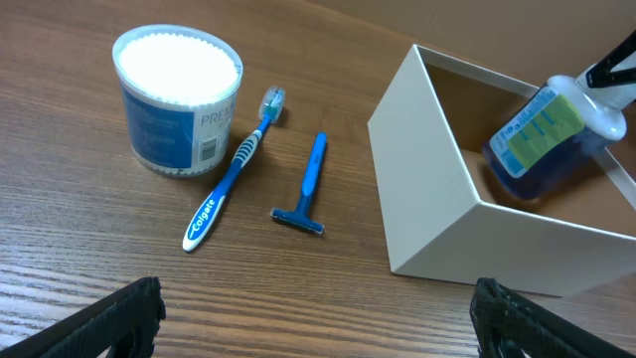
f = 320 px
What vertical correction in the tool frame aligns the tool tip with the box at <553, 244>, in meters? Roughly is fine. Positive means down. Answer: 0.06
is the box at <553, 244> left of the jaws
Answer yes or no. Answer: No
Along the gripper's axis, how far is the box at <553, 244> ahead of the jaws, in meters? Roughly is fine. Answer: 0.11
